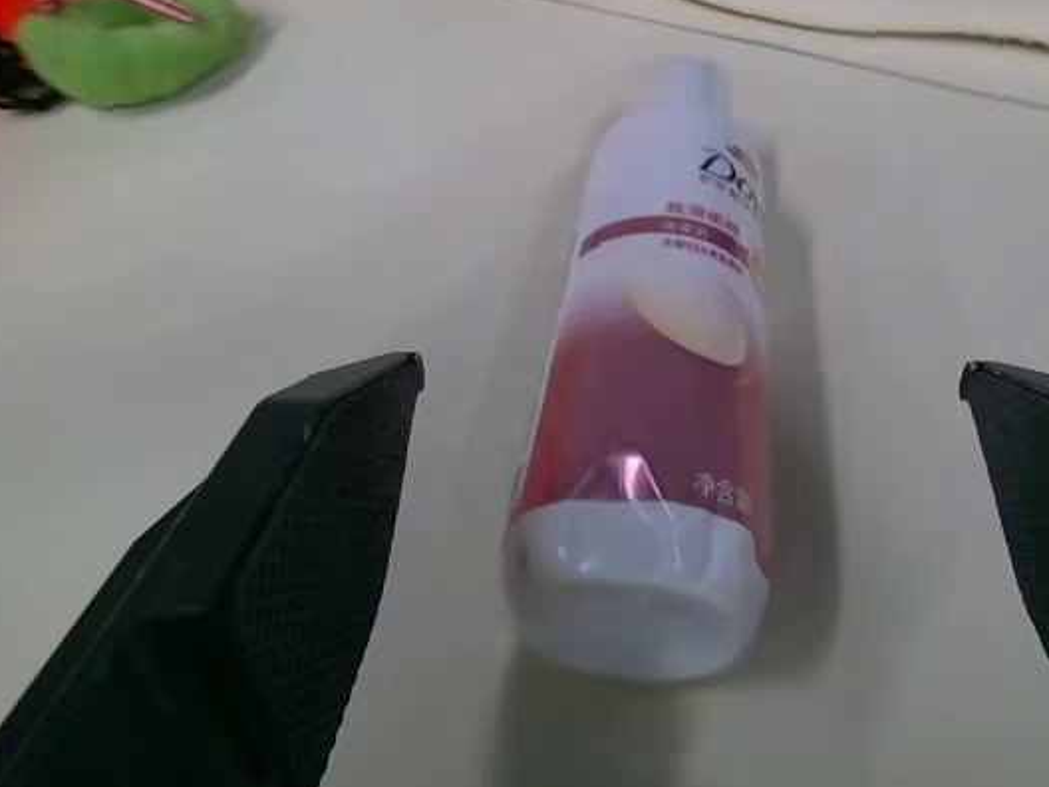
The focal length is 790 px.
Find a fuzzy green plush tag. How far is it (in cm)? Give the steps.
Location: (112, 52)
Endpoints: (43, 79), (232, 1)
Span in pixels = sqrt((232 - 43)^2 + (79 - 1)^2) = 204 px
Actual span ≈ 5.8 cm
Depth = focal length * actual span / span in pixels = 790 * 5.8 / 204 = 22.5 cm
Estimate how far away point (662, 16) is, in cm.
27.8
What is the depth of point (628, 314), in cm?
12.8
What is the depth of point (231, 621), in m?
0.06
